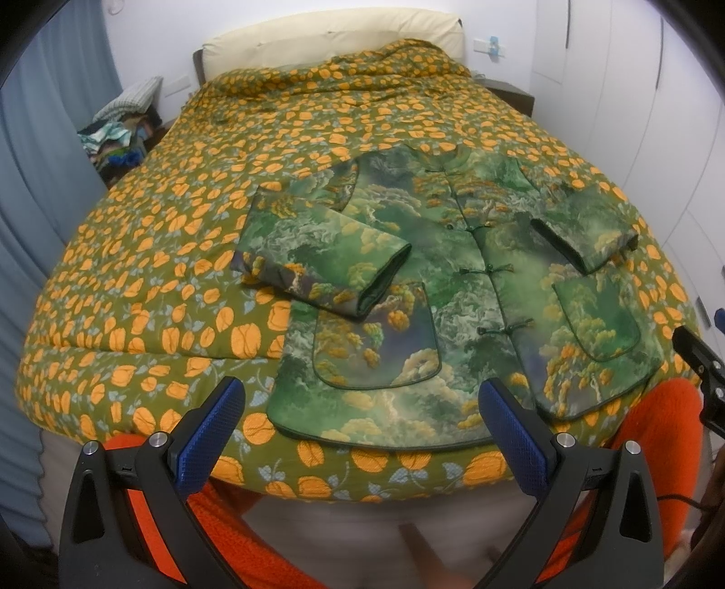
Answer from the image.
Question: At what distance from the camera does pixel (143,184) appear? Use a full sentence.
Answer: Pixel (143,184) sits 702 mm from the camera.

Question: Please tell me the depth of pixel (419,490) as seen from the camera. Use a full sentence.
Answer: In camera coordinates, pixel (419,490) has a depth of 241 mm.

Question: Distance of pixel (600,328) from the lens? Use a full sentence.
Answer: The distance from the camera to pixel (600,328) is 292 mm.

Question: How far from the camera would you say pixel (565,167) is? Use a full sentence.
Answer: Pixel (565,167) appears at a camera distance of 563 mm.

